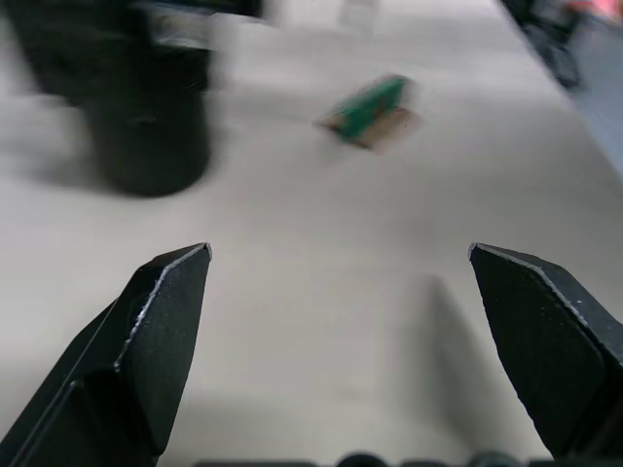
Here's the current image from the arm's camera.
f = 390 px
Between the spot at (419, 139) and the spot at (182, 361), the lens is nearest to the spot at (182, 361).
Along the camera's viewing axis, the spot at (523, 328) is 0.076 meters out.
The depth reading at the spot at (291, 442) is 0.089 meters.
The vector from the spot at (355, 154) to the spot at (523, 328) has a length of 0.113 meters.
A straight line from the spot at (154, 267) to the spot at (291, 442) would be 0.052 meters long.
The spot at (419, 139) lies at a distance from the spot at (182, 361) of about 0.151 meters.
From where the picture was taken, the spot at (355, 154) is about 0.173 meters away.
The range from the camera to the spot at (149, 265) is 0.077 meters.
